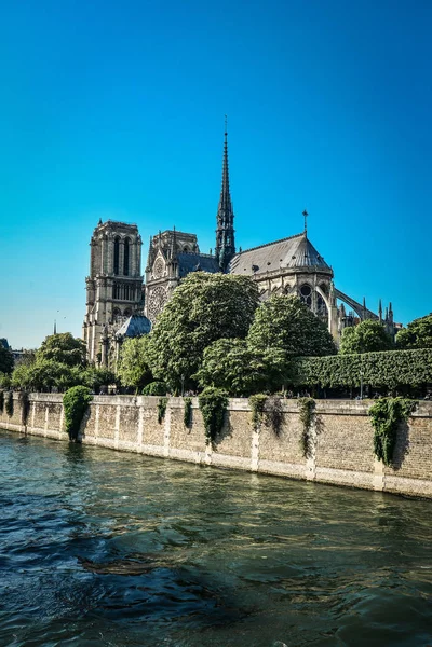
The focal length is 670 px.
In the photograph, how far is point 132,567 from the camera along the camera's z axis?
15.8 m

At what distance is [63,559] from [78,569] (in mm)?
1059

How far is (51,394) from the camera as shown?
5594 cm

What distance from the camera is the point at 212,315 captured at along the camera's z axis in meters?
45.9

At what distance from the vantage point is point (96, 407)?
159 feet

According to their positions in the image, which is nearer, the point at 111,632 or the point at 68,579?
the point at 111,632

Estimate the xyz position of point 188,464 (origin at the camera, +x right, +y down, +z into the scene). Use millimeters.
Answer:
(-1486, 7605, 36156)

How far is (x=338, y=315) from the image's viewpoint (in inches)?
2970

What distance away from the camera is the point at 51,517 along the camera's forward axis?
21453 millimetres

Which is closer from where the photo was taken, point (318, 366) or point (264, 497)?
point (264, 497)

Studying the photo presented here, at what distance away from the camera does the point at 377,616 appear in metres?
12.9

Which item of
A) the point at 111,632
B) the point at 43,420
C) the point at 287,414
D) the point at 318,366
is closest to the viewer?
the point at 111,632

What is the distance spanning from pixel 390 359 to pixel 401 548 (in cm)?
1670

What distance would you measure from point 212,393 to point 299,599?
871 inches

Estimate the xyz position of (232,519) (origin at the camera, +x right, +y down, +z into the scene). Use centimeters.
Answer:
(53, 620, 2120)

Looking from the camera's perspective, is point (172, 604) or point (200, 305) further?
point (200, 305)

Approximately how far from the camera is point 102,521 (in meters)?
20.8

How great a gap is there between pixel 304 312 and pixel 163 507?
24225 mm

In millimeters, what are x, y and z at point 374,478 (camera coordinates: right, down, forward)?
(6187, 6061, 26203)

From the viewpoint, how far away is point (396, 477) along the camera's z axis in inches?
1001

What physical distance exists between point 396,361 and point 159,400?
14.6 m

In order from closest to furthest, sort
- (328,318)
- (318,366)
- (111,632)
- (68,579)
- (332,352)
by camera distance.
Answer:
(111,632), (68,579), (318,366), (332,352), (328,318)

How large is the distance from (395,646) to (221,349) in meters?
28.2
